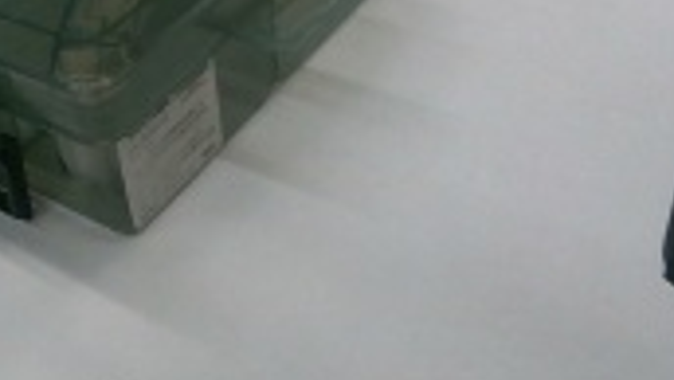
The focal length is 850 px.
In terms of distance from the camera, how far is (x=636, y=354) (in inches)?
6.79

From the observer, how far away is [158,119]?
182mm

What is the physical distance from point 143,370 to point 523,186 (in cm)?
9.6

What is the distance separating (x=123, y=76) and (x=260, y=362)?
0.063m

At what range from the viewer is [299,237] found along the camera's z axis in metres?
0.194

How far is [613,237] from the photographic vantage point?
0.639 ft

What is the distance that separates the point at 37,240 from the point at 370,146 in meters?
0.084

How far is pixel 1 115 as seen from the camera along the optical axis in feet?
0.588

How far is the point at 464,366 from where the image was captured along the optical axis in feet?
0.557

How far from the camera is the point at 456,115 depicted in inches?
8.82

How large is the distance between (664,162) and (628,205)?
0.059ft

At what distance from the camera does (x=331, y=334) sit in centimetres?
17.5

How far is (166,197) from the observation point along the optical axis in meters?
0.197

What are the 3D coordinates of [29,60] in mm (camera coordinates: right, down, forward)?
(-66, -28, 173)

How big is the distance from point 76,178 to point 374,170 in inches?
2.80

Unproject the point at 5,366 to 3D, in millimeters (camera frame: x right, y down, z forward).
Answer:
(-68, 36, 168)

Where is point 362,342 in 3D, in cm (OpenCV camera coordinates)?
(0.4, 3.0, 17.3)

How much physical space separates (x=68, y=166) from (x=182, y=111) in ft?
0.094
